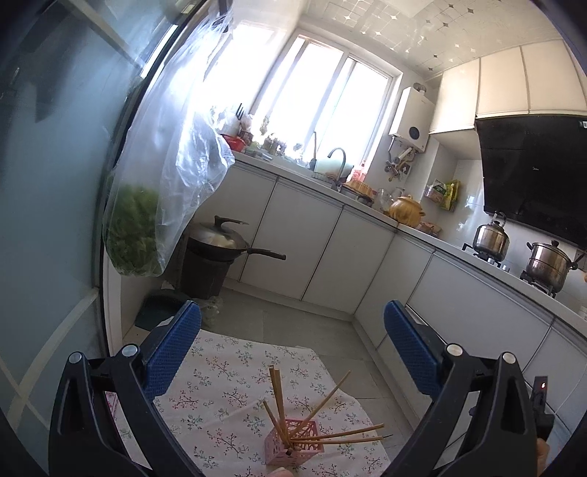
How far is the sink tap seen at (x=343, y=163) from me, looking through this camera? The estimated depth of the sink tap seen at (x=343, y=163) from the camera is 1.57 m.
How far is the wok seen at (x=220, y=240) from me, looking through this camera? The estimated depth of the wok seen at (x=220, y=240) from the camera is 0.94 m.
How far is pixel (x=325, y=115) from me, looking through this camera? The estimated depth of pixel (x=325, y=115) from the camera is 1.76 m.
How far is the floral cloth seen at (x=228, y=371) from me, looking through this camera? The estimated depth of the floral cloth seen at (x=228, y=371) from the camera is 0.47 m.
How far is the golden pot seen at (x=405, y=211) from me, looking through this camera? The estimated depth of the golden pot seen at (x=405, y=211) from the camera is 1.27 m.
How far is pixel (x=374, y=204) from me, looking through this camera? The estimated depth of pixel (x=374, y=204) from the camera is 1.68 m.
